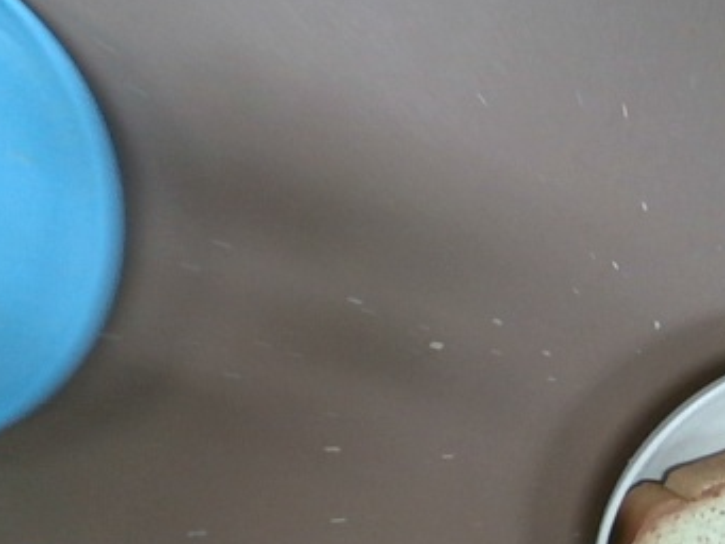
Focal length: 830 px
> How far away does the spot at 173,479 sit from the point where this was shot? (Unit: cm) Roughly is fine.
35 cm.
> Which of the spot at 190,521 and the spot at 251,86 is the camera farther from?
The spot at 190,521.
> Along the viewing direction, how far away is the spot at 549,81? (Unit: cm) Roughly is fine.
32 cm.
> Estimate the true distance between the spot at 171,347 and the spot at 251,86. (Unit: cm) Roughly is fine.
11 cm.
